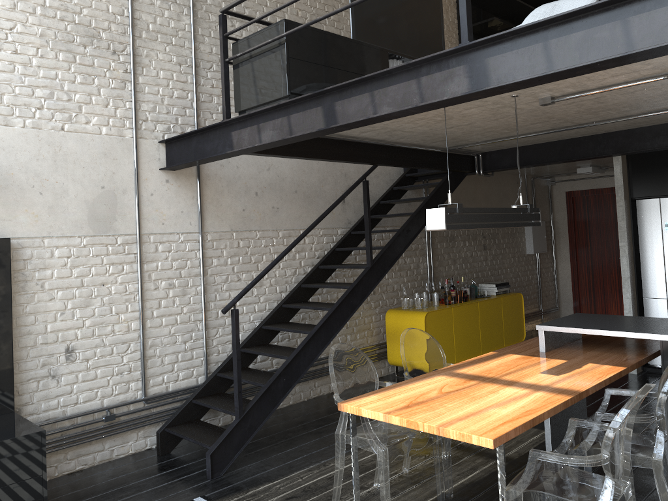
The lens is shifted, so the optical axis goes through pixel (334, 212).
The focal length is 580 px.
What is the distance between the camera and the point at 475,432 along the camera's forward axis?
2517 millimetres

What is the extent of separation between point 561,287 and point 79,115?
27.2 feet

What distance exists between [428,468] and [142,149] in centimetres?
328

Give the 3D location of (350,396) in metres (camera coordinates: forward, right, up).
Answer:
(3.51, 0.10, -1.12)

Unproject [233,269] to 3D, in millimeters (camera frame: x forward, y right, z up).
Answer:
(5297, -925, -521)

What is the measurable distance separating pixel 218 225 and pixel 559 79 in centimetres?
344

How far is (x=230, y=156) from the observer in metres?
4.27

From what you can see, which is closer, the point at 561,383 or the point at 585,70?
the point at 585,70

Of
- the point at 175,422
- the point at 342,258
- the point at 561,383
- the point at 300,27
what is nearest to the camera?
the point at 561,383

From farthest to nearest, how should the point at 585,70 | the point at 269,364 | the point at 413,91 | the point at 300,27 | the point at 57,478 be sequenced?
the point at 269,364 > the point at 57,478 > the point at 300,27 > the point at 413,91 > the point at 585,70

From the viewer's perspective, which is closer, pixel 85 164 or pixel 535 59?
pixel 535 59

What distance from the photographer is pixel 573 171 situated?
9017 mm

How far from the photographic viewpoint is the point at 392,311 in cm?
654

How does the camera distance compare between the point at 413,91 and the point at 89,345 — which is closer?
the point at 413,91

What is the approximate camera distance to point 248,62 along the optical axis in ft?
13.4

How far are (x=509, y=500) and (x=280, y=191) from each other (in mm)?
3790

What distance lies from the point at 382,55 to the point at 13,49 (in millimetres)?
2690

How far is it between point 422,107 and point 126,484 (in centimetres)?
320

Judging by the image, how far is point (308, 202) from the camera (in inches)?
236

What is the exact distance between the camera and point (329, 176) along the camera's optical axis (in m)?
6.24

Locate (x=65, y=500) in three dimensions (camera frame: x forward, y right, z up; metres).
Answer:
(3.76, -1.75, -1.87)

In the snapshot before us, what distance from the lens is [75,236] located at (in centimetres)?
434

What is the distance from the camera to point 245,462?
4.24m
